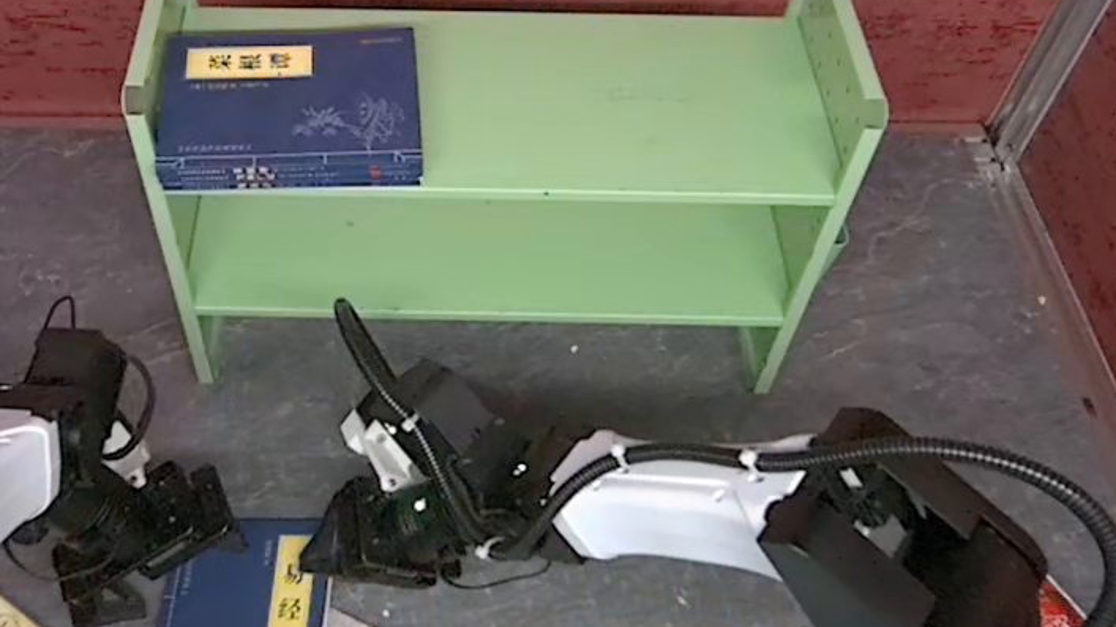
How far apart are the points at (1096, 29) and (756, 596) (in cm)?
67.2
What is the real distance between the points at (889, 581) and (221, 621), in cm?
52.9
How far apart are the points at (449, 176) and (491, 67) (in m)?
0.134
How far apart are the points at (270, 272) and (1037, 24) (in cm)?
83.0
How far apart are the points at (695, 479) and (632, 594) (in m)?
0.350
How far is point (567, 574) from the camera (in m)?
0.924
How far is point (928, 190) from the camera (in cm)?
118.8
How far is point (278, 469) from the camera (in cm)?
97.9
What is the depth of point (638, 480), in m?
0.633
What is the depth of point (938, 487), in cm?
54.4
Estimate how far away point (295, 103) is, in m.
0.822
